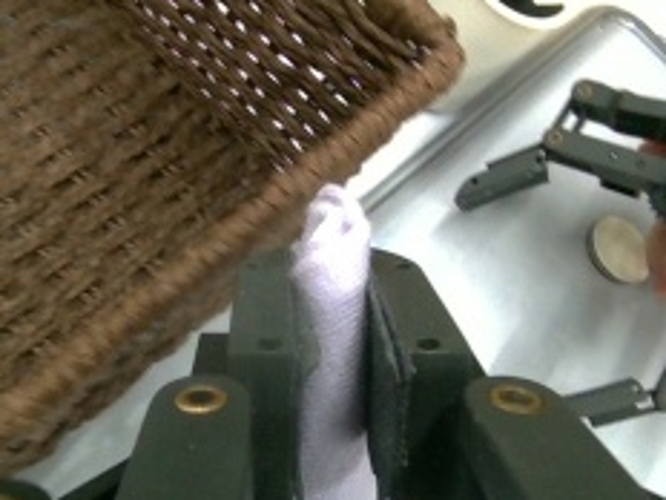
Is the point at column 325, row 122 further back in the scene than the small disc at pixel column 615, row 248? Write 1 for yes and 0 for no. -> 0
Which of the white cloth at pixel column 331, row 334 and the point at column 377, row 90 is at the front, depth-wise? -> The white cloth at pixel column 331, row 334.
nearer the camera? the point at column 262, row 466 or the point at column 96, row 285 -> The point at column 262, row 466.
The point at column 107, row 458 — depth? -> 20.6 cm.
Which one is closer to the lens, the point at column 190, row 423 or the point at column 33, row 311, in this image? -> The point at column 190, row 423.
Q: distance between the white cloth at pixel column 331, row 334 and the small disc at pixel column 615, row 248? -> 26.9 cm.
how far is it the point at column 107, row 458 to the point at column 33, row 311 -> 5.7 cm.
